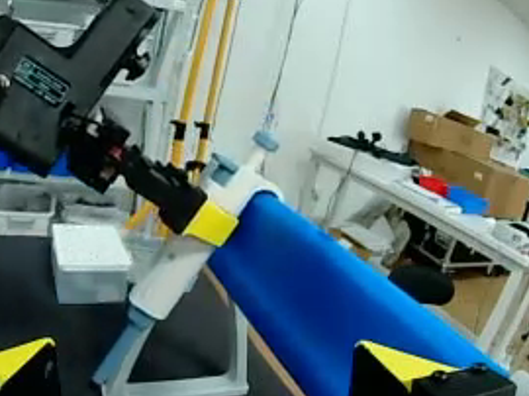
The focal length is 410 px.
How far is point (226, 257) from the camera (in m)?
0.28
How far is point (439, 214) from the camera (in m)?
1.60
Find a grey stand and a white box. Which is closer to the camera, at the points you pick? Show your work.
Grey stand: at (124, 395), depth ≈ 39.5 cm
White box: at (89, 253), depth ≈ 56.3 cm
Comparison: 39.5 < 56.3
Closer: grey stand
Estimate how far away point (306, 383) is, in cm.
18.5
